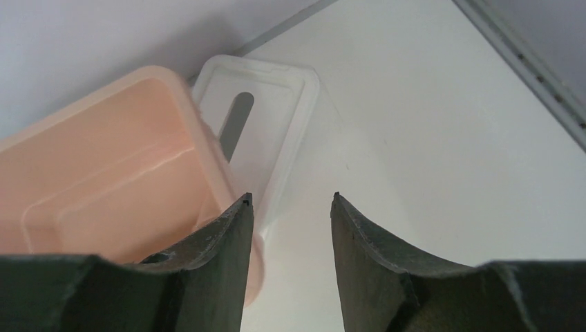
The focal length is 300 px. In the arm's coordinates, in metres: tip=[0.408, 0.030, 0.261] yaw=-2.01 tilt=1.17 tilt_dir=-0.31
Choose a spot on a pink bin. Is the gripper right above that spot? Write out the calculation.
Pink bin: pixel (115, 172)
Spot straight below the gripper: (348, 227)
Offset right in the image ≈ -0.274 m
Offset up in the image ≈ 0.064 m
Image right, in the arm's axes = (cos(yaw), sin(yaw)) = (cos(-2.01), sin(-2.01)) = (-0.425, -0.905)
Image up, in the arm's axes = (-sin(yaw), cos(yaw)) = (0.905, -0.425)
Move = offset right · image right + offset up · image up = -0.274 · (-0.425, -0.905) + 0.064 · (0.905, -0.425) = (0.174, 0.221) m
Goal = tip + move = (0.408, 0.030) + (0.174, 0.221) = (0.582, 0.251) m
Distance to move = √(0.174² + 0.221²) = 0.281 m
Lined up (within 0.02 m)? 0.281 ≥ 0.02, so no
